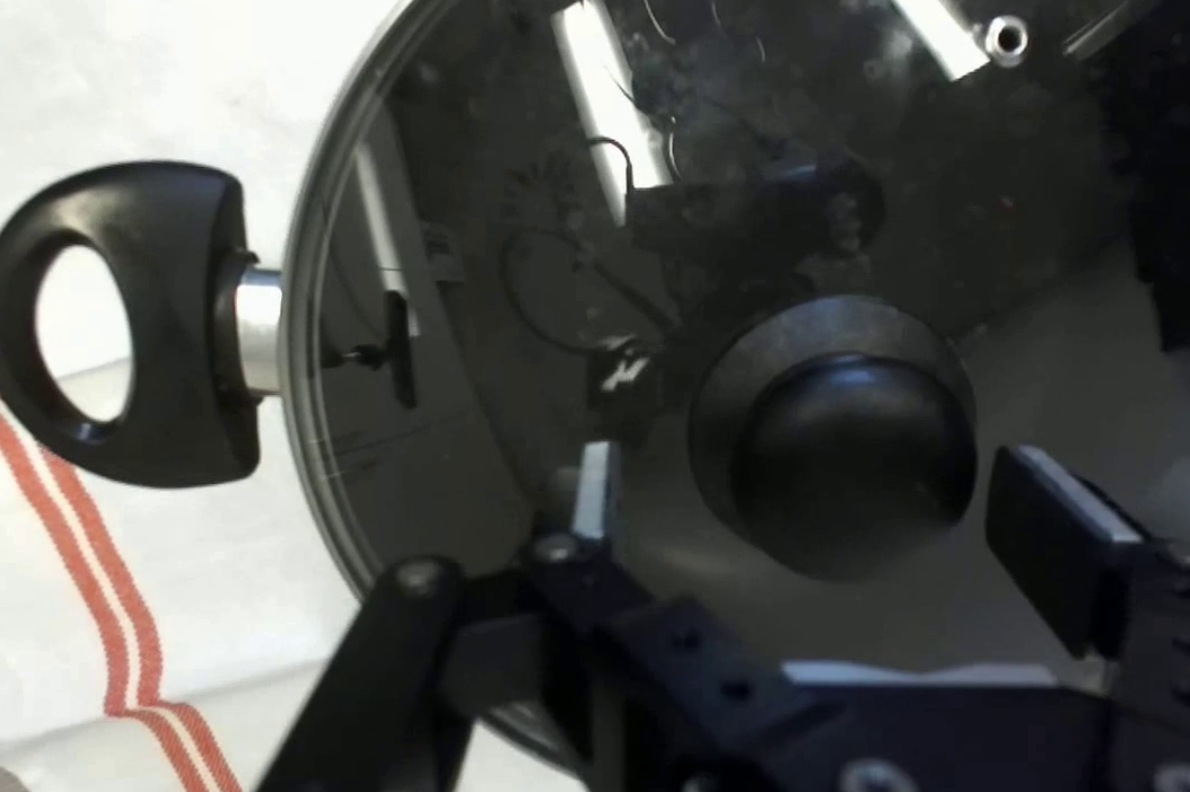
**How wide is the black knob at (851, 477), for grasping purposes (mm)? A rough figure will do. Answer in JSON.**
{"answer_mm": 45}

